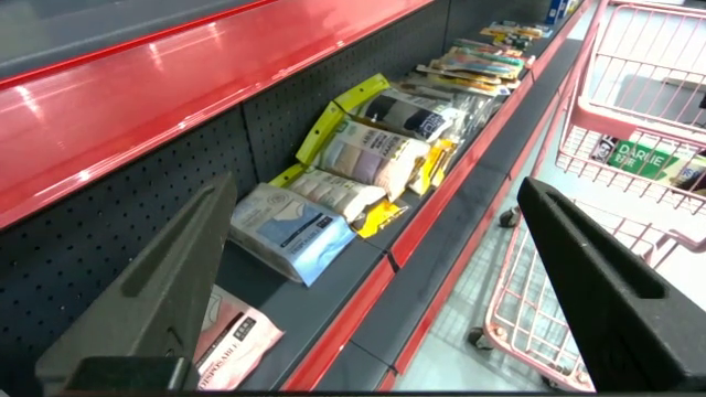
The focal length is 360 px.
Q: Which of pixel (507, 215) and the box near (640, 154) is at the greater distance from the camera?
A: Pixel (507, 215)
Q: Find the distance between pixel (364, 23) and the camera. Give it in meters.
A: 0.234 meters
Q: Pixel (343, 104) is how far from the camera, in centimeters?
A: 72.6 centimeters
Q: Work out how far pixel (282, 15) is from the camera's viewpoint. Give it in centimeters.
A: 18.1 centimeters
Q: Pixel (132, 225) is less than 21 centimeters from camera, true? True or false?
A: False
